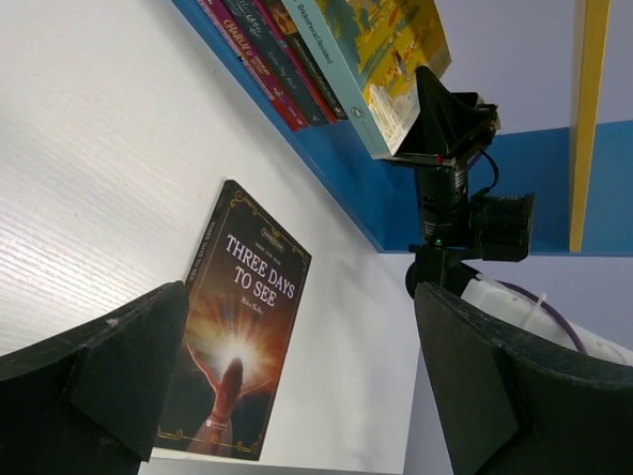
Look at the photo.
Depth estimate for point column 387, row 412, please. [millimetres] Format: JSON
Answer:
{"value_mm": 700}
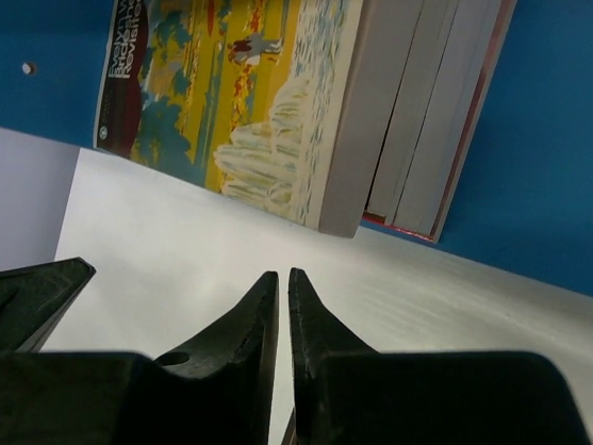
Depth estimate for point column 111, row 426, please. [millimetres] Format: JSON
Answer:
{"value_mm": 38}
